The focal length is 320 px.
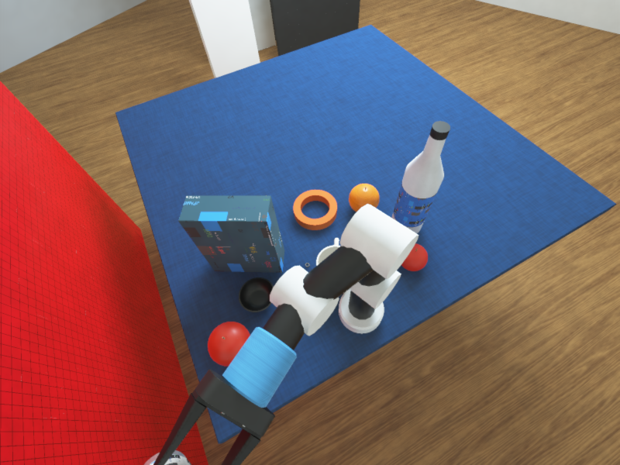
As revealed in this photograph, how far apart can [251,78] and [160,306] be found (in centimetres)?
98.8

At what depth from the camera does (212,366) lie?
645mm

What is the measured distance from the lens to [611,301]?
4.163ft

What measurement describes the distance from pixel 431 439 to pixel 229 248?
0.96 m

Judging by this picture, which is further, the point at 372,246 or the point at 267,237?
the point at 267,237

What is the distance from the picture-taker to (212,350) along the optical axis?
0.60 metres

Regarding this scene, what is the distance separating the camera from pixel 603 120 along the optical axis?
181.3 cm

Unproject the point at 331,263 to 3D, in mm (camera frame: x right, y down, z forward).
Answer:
(29, 43, 432)

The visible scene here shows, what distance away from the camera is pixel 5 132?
81.1cm

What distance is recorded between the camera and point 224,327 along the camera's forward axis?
0.61 m

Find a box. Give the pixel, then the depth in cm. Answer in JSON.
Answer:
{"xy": [235, 232], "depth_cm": 59.9}

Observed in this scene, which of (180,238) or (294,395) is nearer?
(294,395)

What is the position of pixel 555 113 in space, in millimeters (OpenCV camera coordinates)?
(1446, -701, 1865)

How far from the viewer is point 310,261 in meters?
0.76

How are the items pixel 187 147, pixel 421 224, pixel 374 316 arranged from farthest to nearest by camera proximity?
1. pixel 187 147
2. pixel 421 224
3. pixel 374 316

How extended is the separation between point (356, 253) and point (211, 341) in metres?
0.36

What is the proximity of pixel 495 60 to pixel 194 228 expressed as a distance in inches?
97.22

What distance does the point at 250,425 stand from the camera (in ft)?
1.30

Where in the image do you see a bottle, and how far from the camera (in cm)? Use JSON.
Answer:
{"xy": [421, 180], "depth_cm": 61.9}

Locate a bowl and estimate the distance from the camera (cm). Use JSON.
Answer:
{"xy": [256, 294], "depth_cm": 71.7}
